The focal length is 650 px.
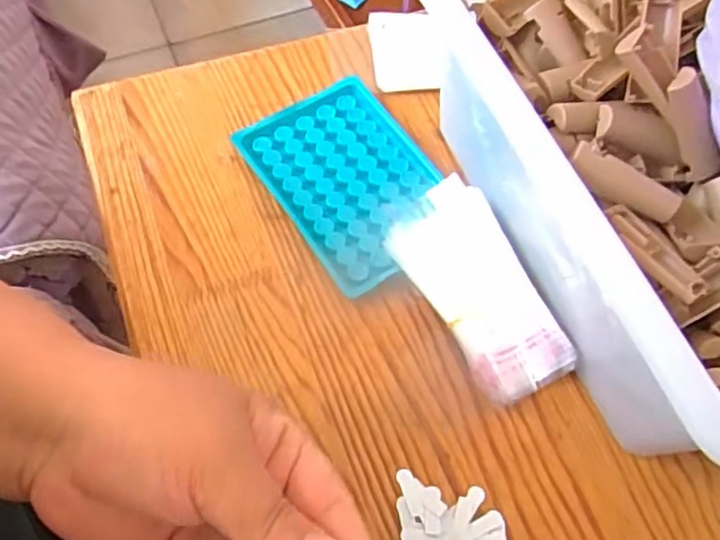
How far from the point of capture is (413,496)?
318 mm

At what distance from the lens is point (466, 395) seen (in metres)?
0.344

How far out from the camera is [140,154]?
15.83 inches

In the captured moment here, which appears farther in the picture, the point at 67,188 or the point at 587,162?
the point at 67,188

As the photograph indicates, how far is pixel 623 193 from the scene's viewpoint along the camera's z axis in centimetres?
28.4

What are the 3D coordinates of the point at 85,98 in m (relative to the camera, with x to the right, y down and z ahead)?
(-0.178, -0.112, 0.420)

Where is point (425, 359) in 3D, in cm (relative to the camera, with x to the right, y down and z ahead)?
(3.5, 4.8, 35.1)

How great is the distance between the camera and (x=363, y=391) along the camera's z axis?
343 mm

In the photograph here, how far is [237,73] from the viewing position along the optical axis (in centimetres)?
43.6

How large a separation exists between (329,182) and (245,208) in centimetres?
5.3

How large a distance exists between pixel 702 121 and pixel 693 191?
0.115ft

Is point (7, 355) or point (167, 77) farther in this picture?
point (167, 77)

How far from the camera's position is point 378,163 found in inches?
15.94

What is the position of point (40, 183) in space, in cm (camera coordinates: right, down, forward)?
(-29.2, -7.9, 58.9)

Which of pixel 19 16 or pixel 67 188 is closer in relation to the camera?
pixel 67 188

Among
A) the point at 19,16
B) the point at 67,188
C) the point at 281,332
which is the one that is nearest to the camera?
the point at 281,332

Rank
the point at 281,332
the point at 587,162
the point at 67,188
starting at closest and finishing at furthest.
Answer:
1. the point at 587,162
2. the point at 281,332
3. the point at 67,188

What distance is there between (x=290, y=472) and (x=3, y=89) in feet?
1.818

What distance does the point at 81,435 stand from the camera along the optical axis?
0.693 feet

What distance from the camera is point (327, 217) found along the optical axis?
0.386m

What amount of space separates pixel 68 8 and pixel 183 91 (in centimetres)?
117.8

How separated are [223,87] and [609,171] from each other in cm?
25.7

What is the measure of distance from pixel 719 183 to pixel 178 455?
25.3 centimetres
